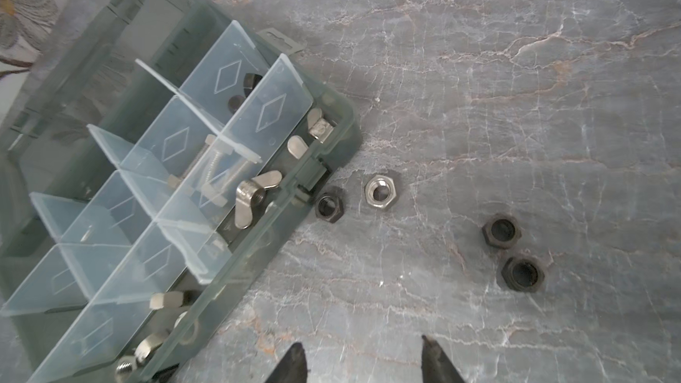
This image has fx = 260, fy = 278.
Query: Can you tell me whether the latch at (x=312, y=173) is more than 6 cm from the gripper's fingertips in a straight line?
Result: Yes.
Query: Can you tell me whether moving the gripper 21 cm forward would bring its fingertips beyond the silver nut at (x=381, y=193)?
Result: Yes.
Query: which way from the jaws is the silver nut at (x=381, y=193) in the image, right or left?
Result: right
